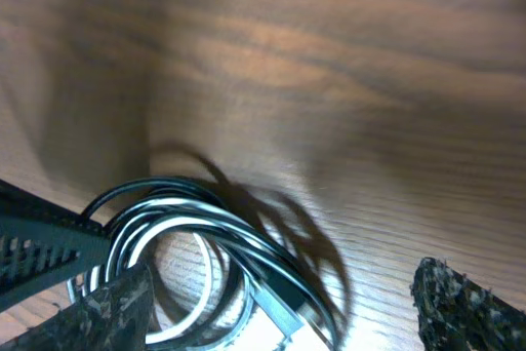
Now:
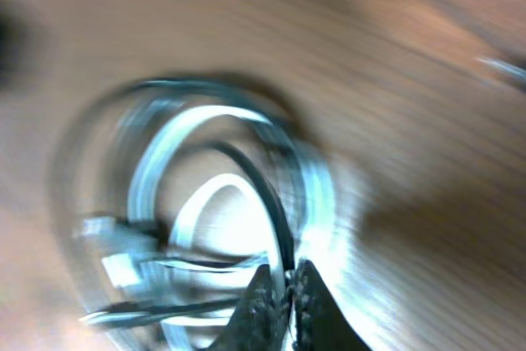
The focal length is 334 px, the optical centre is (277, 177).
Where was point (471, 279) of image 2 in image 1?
[212, 186]
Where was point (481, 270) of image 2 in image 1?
[215, 178]
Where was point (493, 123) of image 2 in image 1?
[192, 96]
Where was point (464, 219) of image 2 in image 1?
[198, 153]
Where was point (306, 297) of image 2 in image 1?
on the gripper
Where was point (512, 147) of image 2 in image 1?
[204, 104]
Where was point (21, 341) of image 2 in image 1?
out of view
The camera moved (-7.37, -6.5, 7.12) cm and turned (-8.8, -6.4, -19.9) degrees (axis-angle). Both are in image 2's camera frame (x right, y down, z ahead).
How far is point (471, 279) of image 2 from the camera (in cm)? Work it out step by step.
Match in image 1: (212, 186)
Lens distortion: small
With the camera's turn undone = (212, 186) rotated by (8.8, 6.4, 19.9) degrees = (258, 119)
Disparity in x = 258 - 471 = -213 px
Pixels from centre = 258 - 277 = -19 px
Depth = (focal length * move right - pixels from centre * move ahead) / disparity = (334 * (-7.37) - (-19) * 7.12) / (-213) = (-2461.58 - (-135.28)) / (-213) = -2326.3 / (-213) = 10.9 cm
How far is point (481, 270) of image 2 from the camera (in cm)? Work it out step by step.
Match in image 1: (215, 178)
Lens distortion: small
With the camera's turn undone = (215, 178) rotated by (8.8, 6.4, 19.9) degrees = (264, 113)
Disparity in x = 264 - 481 = -217 px
Pixels from centre = 264 - 277 = -13 px
Depth = (focal length * move right - pixels from centre * move ahead) / disparity = (334 * (-7.37) - (-13) * 7.12) / (-217) = (-2461.58 - (-92.56)) / (-217) = -2369.02 / (-217) = 10.9 cm
